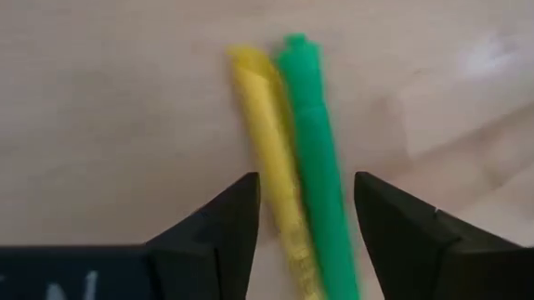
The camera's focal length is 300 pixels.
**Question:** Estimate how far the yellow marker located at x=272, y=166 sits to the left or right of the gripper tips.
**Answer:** Left: 1.4 cm

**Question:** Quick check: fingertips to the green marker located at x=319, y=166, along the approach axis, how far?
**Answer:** 1.7 cm

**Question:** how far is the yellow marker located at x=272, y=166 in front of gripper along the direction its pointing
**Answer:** 1.4 cm

